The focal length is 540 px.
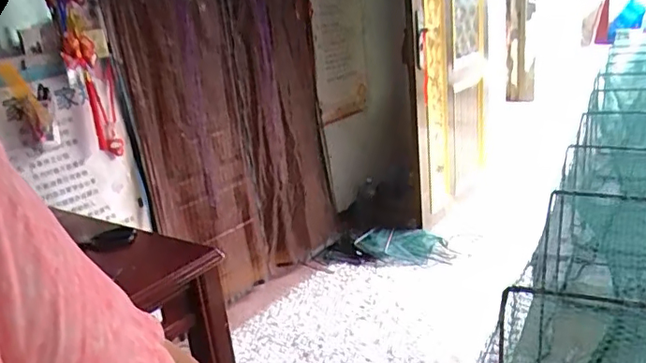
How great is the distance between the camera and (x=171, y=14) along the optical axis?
1.82 metres

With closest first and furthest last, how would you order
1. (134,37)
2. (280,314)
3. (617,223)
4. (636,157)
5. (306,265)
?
(617,223) → (636,157) → (134,37) → (280,314) → (306,265)

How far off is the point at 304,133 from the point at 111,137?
86.6cm

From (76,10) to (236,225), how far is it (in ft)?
3.27

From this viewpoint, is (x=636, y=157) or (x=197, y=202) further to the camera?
(x=197, y=202)

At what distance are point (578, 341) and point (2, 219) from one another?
794mm

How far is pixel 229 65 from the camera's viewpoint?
6.629 ft

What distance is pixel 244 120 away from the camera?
2.11m

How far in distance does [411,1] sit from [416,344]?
132.7cm

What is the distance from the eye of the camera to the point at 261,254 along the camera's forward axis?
2319 millimetres

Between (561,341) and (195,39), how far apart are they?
1536 millimetres

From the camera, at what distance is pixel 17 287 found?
0.667ft

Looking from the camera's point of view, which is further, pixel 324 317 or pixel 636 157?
pixel 324 317

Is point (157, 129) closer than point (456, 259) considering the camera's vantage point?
Yes

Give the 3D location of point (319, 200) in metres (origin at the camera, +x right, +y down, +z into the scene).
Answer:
(-0.015, 0.088, 2.496)

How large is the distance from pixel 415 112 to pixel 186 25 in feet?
3.66

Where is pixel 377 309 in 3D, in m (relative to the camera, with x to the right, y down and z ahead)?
(0.216, 0.503, 2.143)

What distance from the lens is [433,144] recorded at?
7.839 feet

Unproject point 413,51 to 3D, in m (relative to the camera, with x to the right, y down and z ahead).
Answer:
(0.377, -0.542, 2.272)

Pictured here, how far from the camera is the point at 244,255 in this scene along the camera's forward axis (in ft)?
7.44

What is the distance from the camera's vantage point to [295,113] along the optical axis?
7.426 ft

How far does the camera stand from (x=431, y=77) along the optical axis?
239.4 cm

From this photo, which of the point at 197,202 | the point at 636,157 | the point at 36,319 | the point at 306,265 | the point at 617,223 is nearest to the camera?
the point at 36,319
